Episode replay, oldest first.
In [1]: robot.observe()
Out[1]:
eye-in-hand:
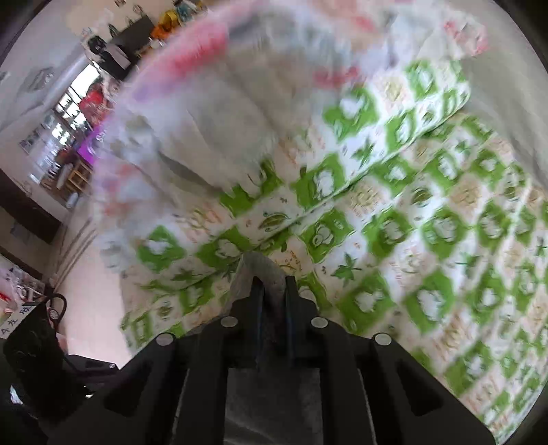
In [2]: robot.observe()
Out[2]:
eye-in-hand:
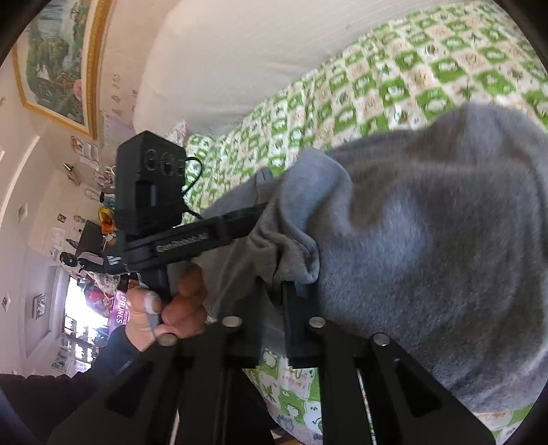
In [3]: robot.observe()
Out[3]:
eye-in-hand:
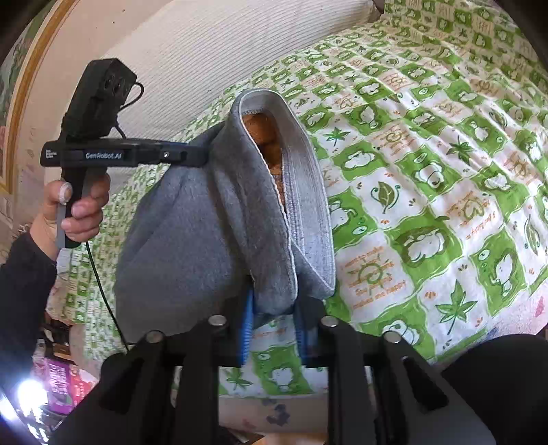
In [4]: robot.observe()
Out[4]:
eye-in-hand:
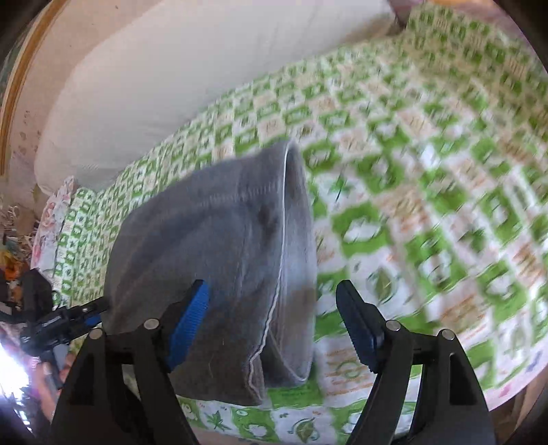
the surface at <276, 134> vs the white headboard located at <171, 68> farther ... white headboard located at <171, 68>
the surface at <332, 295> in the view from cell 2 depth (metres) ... 0.11
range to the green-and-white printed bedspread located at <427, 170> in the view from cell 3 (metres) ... 0.12
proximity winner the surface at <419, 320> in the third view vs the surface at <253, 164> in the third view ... surface at <419, 320> in the third view
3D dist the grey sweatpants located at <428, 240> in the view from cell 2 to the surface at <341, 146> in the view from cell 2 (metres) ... 0.15
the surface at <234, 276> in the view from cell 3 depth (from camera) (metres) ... 0.13
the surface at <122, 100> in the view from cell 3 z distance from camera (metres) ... 0.16
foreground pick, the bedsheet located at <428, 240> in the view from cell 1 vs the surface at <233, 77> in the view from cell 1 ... surface at <233, 77> in the view from cell 1
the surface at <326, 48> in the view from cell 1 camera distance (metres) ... 0.08
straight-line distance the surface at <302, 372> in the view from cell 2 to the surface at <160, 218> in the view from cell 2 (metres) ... 0.17
